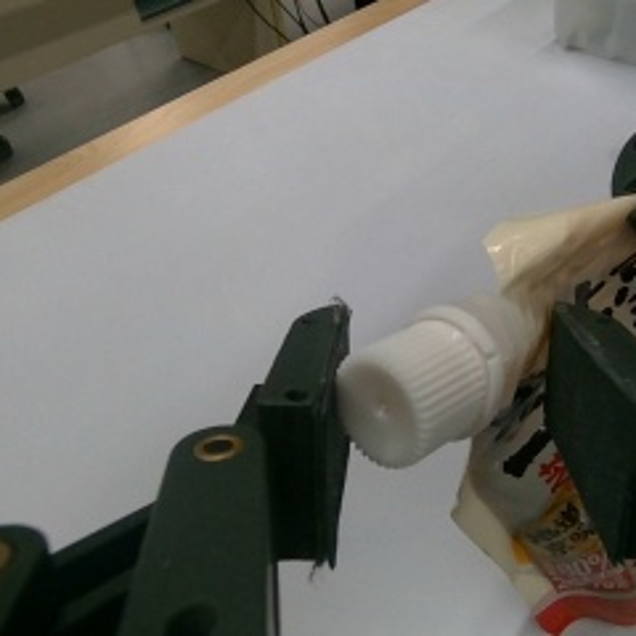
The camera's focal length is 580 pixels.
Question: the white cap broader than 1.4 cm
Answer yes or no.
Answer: yes

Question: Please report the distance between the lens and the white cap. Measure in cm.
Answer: 9.3

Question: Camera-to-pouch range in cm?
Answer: 13.1

